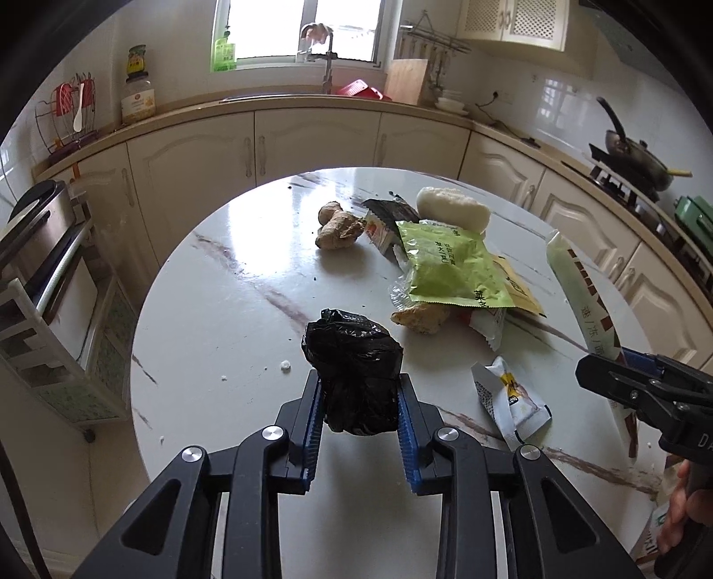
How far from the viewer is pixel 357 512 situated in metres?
0.109

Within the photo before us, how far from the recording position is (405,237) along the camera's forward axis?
7.79 inches

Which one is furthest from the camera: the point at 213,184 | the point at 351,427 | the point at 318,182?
the point at 213,184

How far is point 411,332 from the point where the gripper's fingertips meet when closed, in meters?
0.066

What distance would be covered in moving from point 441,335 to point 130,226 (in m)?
1.065

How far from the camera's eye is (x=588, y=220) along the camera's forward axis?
2.031 ft

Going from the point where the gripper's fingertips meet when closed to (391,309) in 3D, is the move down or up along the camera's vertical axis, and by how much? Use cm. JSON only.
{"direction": "up", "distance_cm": 3.6}

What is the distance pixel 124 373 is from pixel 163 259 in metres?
0.454

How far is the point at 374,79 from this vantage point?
111.6 centimetres

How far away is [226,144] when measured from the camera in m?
0.693

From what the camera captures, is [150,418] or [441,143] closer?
[150,418]

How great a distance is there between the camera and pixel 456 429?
8.3 cm

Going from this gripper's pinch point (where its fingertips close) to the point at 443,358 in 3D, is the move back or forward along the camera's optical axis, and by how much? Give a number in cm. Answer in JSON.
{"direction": "forward", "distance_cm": 4.1}

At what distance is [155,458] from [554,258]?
237 mm

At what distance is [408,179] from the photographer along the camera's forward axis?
42.8cm

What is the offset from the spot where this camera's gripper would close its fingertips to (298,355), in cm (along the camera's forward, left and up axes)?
(3.3, 3.6, 0.9)

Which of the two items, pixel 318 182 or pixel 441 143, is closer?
pixel 318 182

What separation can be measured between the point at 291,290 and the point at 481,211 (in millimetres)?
172

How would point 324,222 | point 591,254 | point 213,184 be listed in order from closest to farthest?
point 324,222, point 591,254, point 213,184

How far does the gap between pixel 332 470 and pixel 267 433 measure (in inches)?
2.45

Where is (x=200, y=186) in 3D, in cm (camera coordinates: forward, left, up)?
(75.3, 52.7, 41.5)

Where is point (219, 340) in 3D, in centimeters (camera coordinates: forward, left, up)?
(16.5, 9.1, -1.9)

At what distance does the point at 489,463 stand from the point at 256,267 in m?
0.209

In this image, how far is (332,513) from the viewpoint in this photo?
107 mm

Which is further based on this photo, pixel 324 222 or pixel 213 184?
pixel 213 184

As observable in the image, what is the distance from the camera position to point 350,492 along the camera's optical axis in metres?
0.116

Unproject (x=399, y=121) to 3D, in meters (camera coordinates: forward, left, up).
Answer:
(0.840, -0.143, 0.690)
